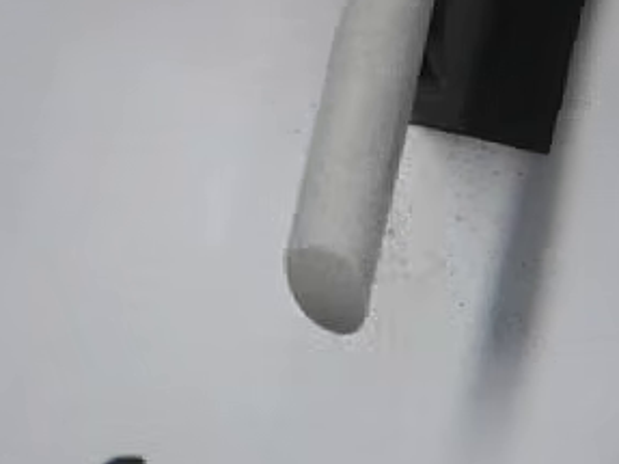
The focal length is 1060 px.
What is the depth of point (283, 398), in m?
0.37
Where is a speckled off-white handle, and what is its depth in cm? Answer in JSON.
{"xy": [376, 50], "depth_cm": 22.8}
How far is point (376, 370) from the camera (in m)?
0.37
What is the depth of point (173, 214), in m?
0.38
